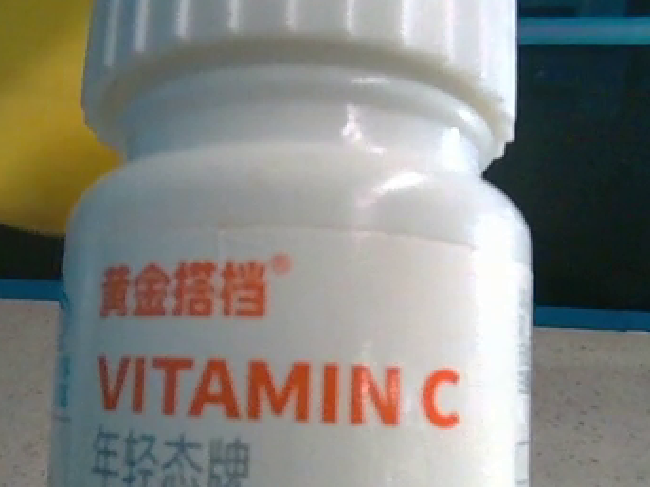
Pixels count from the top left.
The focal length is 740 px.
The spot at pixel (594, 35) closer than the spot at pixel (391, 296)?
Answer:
no
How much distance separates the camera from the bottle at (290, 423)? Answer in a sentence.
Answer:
I'd estimate 1.9 inches.
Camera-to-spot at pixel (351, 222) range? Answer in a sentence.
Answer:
I'd estimate 2.0 inches.
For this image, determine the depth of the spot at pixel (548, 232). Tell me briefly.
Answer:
23.9 inches from the camera.
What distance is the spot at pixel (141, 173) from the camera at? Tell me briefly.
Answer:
Approximately 2.1 inches.
